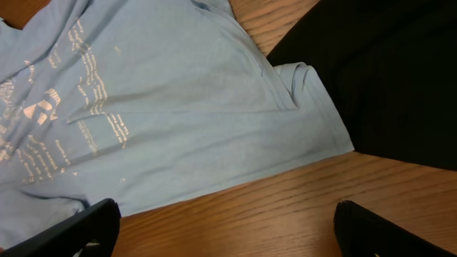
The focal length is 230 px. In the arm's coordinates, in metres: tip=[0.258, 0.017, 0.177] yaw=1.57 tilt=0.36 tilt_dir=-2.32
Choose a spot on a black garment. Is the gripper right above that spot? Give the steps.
Black garment: pixel (376, 45)
Spot straight below the gripper: (269, 129)
Offset right in the picture ≈ 0.098 m
Offset up in the picture ≈ 0.088 m
Picture right, in the arm's axes = (cos(yaw), sin(yaw)) = (cos(1.57), sin(1.57)) = (0.001, 1.000)
Picture up, in the arm's axes = (-sin(yaw), cos(yaw)) = (-1.000, 0.001)
Move = offset right * picture right + offset up * picture up = 0.098 * (0.001, 1.000) + 0.088 * (-1.000, 0.001) = (-0.088, 0.098) m
New position = tip + move = (0.258, 0.017) + (-0.088, 0.098) = (0.170, 0.115) m
Distance to move = sqrt((-0.088)^2 + 0.098^2) = 0.132 m
Lined up (within 0.02 m)? 0.132 >= 0.02, so no
